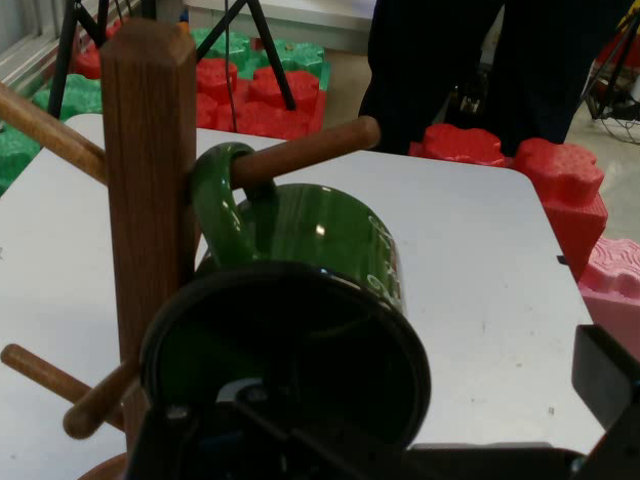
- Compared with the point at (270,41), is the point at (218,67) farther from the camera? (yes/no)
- yes
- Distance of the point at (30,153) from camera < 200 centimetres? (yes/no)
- yes
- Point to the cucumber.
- no cucumber in this image
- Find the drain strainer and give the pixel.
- no drain strainer in this image
